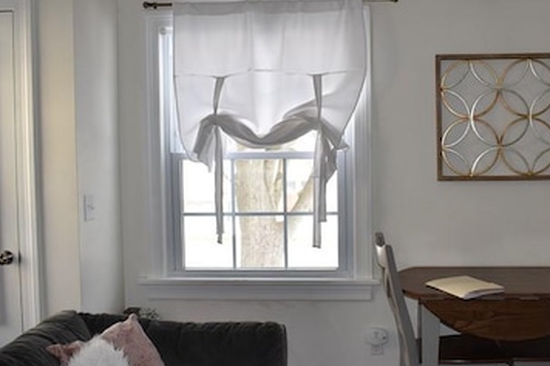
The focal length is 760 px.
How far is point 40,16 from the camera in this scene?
3.28 metres

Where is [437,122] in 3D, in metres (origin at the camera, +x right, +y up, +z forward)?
(0.78, 0.29, 3.59)

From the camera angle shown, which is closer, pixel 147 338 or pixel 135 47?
pixel 147 338

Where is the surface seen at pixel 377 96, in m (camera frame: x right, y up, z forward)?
(0.50, 0.42, 3.64)

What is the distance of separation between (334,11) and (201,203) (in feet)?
3.76

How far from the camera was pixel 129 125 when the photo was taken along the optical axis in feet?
12.5

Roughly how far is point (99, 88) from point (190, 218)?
0.78 m

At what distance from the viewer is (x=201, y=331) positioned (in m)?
2.76

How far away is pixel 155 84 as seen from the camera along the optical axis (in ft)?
12.4

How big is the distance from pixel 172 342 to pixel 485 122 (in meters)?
1.82

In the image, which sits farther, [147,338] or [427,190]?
[427,190]

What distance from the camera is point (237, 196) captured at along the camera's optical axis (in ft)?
12.5

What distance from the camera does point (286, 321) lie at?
3.77m

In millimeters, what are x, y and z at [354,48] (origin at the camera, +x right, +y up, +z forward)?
(372, 628, 3527)

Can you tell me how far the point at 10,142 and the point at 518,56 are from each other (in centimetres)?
232

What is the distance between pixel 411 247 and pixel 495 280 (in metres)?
0.51

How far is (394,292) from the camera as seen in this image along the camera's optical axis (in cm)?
304

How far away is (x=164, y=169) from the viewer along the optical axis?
383 cm

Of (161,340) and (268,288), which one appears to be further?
(268,288)

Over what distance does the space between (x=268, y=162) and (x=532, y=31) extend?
1.42 meters

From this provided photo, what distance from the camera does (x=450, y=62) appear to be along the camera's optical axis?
357 centimetres
